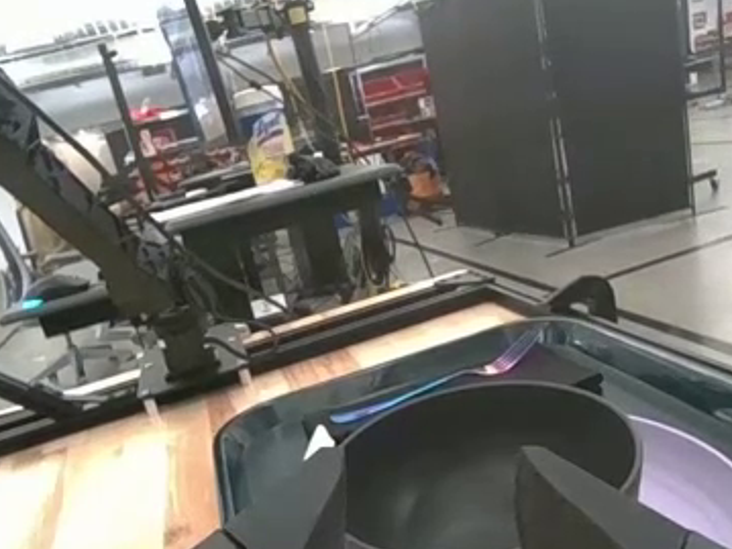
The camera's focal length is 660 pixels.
Q1. What distance is the bowl near <478, 498> from the camera at?
1) 14 in
2) 9 in
3) 24 in
4) 5 in
A1. 1

Q2. how far left or right do the fingers have to go to be in line with the bowl near <478, 498>
1) left 2 in
2) right 2 in
A2. 2

